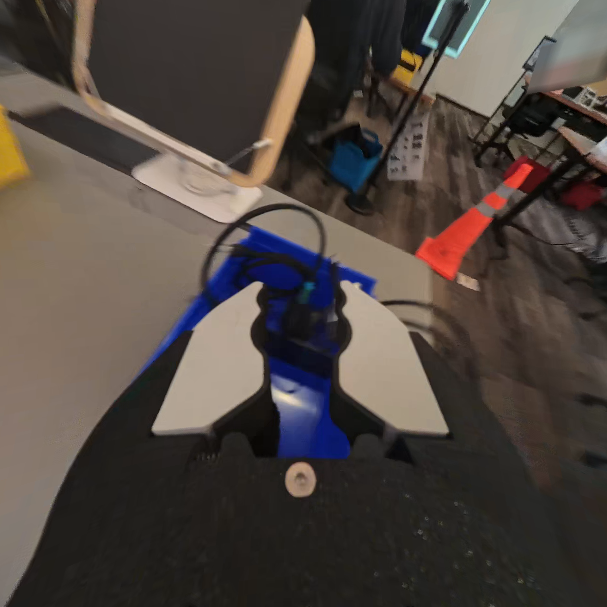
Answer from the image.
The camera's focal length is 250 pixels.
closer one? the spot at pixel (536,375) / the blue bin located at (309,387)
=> the blue bin located at (309,387)
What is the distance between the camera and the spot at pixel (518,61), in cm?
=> approximately 448.9 cm
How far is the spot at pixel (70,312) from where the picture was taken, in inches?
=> approximately 13.5 in
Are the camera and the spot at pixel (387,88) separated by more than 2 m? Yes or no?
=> yes
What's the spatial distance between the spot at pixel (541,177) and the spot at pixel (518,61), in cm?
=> approximately 309.1 cm
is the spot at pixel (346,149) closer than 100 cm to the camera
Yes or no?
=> no
